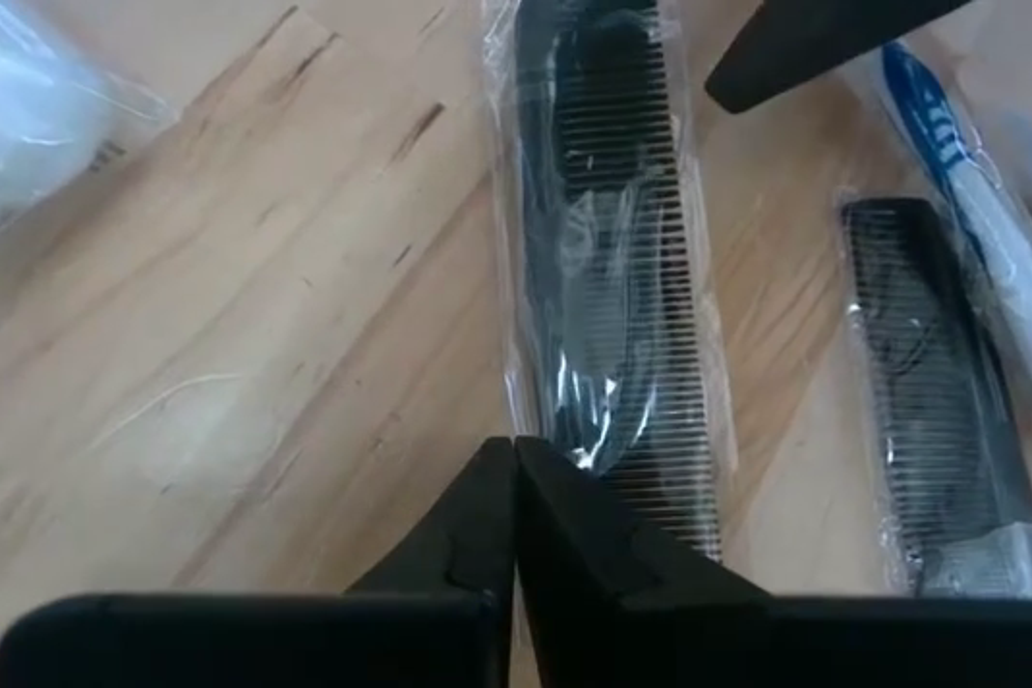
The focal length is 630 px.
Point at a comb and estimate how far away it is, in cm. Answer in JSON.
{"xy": [607, 261], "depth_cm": 11.4}
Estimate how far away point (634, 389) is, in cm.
10.9
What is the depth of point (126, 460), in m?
0.100
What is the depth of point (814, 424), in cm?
12.2
